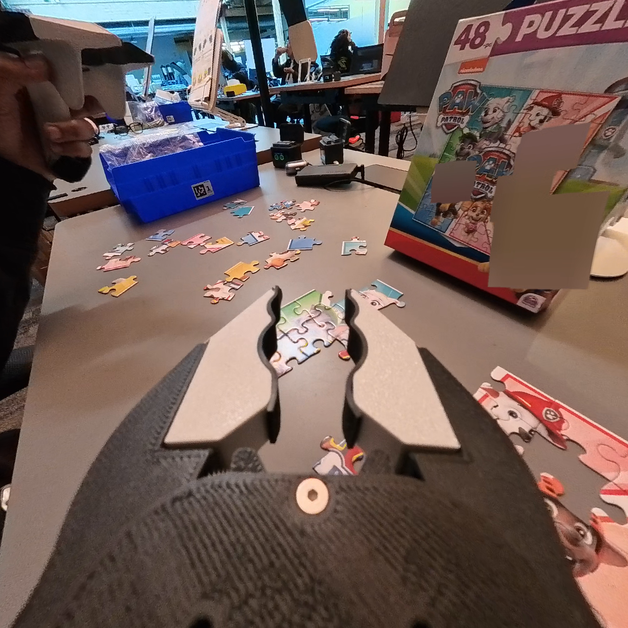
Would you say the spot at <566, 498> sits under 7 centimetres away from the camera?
No

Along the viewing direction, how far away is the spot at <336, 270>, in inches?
The depth is 13.4 inches.

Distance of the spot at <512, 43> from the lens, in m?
Roughly 0.215 metres from the viewpoint.

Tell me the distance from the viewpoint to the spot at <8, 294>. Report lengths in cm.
Somewhere near 28.0 centimetres.

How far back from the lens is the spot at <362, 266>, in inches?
Its depth is about 13.4 inches.

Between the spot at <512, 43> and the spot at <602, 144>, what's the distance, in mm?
They're about 113 millimetres apart.

